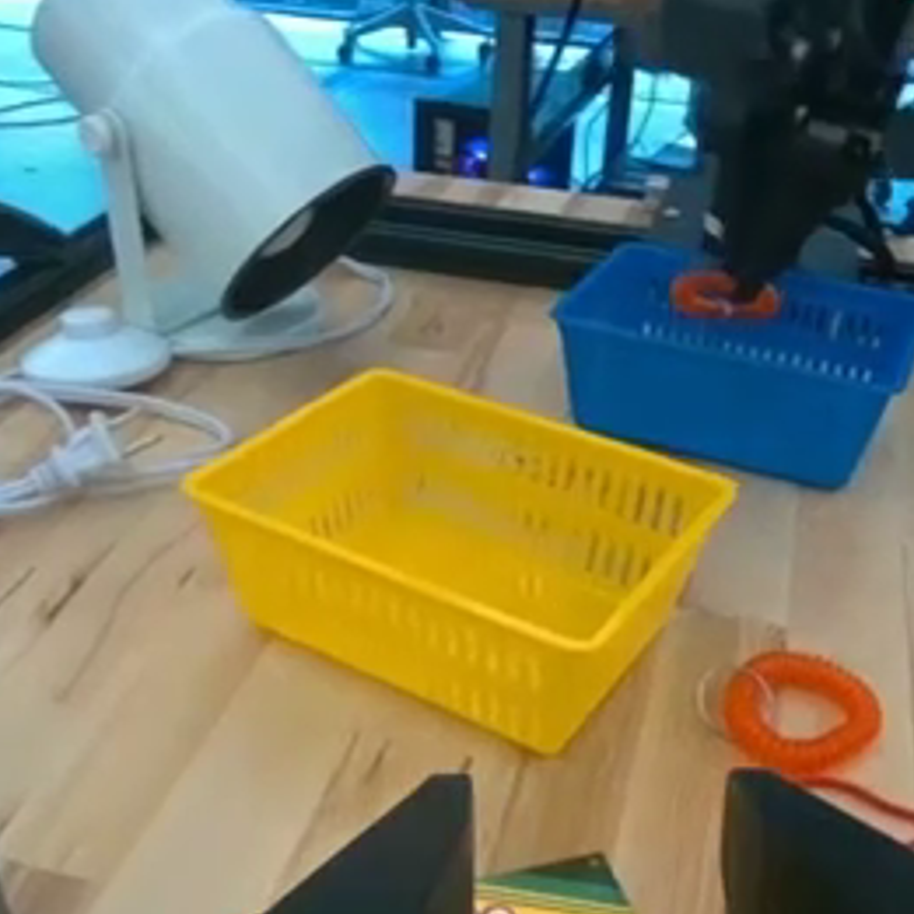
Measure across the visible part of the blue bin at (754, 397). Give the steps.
True span ~ 14.4 cm
Opposite edges: (561, 334), (891, 395)
Span in pixels = sqrt((891 - 561)**2 + (395 - 334)**2) = 336 px
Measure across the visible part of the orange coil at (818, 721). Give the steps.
True span ~ 5.0 cm
Opposite edges: (725, 690), (875, 740)
Span in pixels = sqrt((875 - 725)**2 + (740 - 690)**2) = 158 px
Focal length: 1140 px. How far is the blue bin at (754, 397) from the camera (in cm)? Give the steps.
Depth = focal length * true span / span in pixels = 1140 * 14.4 / 336 = 48.9 cm
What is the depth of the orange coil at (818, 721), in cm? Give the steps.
Depth = focal length * true span / span in pixels = 1140 * 5.0 / 158 = 36.1 cm
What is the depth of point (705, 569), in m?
0.446
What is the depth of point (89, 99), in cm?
51.5
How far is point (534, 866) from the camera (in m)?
0.321
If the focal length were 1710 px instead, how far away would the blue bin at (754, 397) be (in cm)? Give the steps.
Depth = focal length * true span / span in pixels = 1710 * 14.4 / 336 = 73.3 cm
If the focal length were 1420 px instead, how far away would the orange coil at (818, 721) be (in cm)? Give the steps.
Depth = focal length * true span / span in pixels = 1420 * 5.0 / 158 = 44.9 cm
